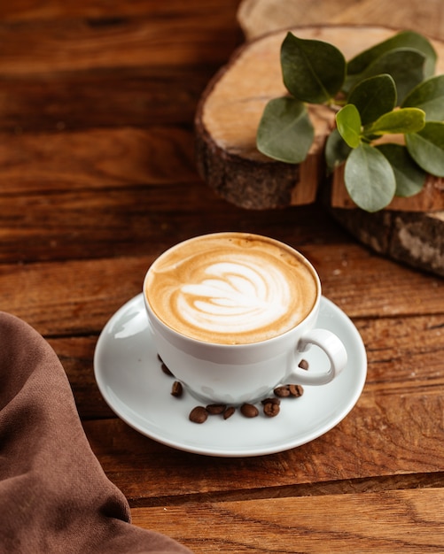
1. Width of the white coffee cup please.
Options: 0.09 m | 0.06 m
0.09 m
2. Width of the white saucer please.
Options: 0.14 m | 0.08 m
0.14 m
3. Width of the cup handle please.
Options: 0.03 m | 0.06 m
0.03 m
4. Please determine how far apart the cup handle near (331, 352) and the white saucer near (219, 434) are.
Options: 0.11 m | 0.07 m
0.07 m
